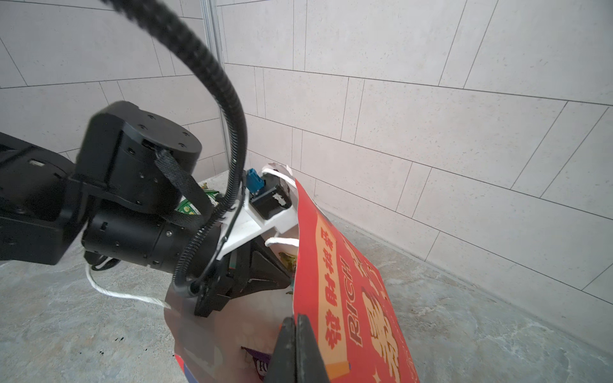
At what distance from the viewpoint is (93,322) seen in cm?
37.4

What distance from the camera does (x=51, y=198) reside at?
15.8cm

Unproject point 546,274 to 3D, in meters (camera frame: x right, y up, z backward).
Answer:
(0.445, -0.112, -0.380)

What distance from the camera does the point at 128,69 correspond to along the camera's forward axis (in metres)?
0.56

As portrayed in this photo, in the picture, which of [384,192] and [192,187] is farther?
[384,192]

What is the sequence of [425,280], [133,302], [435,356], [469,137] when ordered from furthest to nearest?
[425,280]
[133,302]
[469,137]
[435,356]

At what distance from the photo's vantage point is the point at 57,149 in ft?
1.70

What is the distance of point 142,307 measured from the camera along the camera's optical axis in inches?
15.63

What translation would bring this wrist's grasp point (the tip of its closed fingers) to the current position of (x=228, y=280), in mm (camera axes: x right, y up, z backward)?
(-59, -12, -99)

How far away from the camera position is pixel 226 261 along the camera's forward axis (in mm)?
194

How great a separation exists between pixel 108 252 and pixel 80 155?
7.3 cm

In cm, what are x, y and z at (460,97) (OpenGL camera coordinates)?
(27.8, 17.1, -36.1)

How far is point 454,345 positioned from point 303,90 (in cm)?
58.4

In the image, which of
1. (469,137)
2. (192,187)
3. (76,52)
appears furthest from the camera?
(76,52)

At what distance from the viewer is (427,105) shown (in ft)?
1.29

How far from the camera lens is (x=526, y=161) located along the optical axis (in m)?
0.34

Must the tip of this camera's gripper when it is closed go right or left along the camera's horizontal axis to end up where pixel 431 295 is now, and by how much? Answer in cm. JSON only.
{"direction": "right", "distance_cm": 27.1}

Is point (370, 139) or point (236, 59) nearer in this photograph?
point (370, 139)

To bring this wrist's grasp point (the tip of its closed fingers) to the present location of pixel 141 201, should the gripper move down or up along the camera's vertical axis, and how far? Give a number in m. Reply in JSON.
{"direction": "up", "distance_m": 0.054}

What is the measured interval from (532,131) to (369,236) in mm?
336

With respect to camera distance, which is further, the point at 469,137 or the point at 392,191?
the point at 392,191

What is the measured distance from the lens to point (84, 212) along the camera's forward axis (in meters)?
0.17

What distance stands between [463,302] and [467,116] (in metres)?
0.32

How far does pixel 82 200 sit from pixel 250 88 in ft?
2.01

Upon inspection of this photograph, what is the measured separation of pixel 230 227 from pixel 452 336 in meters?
0.42

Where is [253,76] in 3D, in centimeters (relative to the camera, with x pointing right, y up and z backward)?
(-12.5, 36.3, -64.2)

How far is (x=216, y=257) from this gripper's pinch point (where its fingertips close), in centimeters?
11.7
